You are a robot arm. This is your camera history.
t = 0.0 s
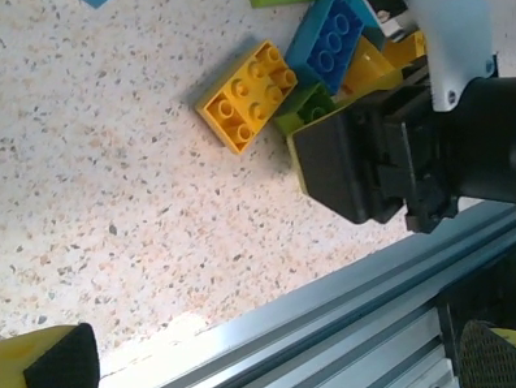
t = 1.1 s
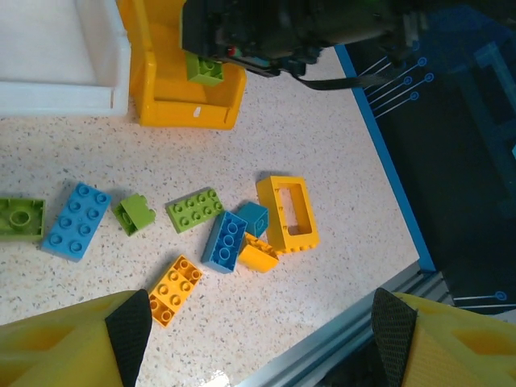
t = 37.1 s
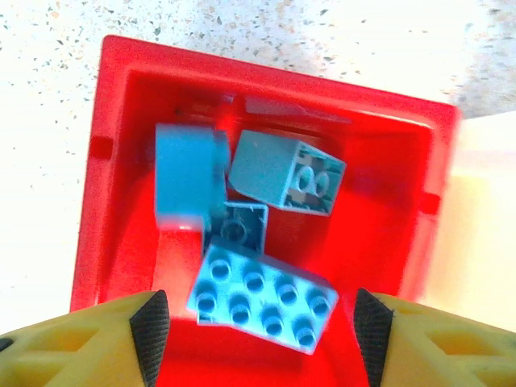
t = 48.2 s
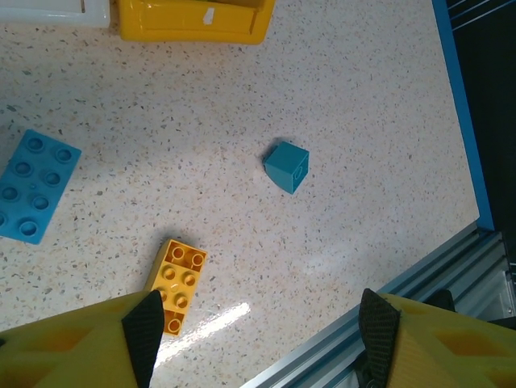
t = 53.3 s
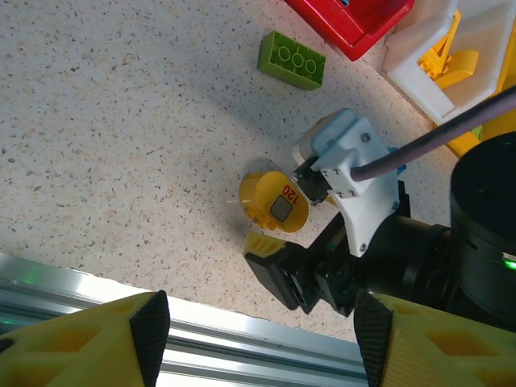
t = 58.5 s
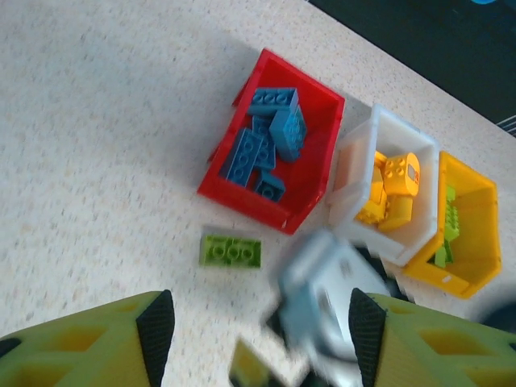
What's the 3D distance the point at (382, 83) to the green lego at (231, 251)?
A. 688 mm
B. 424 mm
B

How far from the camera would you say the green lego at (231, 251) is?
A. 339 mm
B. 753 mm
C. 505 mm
A

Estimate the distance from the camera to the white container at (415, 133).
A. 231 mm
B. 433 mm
B

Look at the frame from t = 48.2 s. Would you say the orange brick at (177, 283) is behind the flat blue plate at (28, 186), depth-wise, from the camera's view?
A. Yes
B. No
A

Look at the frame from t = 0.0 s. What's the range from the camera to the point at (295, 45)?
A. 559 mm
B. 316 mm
B

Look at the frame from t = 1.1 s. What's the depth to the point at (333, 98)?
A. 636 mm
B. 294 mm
A

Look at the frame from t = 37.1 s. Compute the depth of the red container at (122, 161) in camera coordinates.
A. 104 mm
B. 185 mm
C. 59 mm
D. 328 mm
A

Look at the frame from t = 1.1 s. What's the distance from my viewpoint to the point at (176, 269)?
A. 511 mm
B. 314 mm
B

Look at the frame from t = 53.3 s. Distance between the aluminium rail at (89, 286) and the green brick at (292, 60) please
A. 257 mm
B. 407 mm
A

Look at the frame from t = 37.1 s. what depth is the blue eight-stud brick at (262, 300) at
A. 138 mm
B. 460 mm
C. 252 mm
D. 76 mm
A

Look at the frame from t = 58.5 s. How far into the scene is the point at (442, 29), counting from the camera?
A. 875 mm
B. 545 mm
B

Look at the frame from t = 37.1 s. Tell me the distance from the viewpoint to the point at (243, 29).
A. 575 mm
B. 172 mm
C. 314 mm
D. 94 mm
B

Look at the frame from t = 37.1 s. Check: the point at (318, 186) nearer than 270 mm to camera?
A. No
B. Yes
B

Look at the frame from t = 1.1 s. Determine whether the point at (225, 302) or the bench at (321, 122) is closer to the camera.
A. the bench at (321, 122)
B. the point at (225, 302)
B

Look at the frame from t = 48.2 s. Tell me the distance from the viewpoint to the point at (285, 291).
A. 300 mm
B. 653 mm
A

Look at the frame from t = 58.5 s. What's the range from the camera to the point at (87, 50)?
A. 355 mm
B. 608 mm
A

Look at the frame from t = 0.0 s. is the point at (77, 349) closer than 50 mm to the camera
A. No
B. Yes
A

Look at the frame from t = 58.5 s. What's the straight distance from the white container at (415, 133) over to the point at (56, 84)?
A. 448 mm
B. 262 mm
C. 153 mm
A

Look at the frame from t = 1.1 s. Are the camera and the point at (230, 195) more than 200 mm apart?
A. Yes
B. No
A

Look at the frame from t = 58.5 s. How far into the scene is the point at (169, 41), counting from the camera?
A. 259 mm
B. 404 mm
B

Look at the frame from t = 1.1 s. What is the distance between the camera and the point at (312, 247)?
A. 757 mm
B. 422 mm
B

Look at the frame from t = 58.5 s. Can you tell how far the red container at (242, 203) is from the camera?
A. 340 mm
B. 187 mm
A

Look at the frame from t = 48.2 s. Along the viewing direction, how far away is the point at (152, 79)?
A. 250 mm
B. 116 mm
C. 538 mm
A

